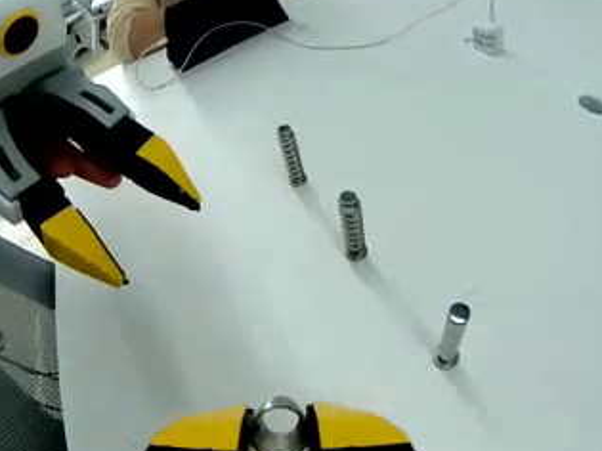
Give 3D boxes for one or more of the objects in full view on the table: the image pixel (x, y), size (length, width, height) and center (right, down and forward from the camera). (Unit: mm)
metal pin: [446, 354], [12, 11, 58], [83, 64, 206] mm
metal pin: [348, 203], [16, 9, 56], [36, 3, 276] mm

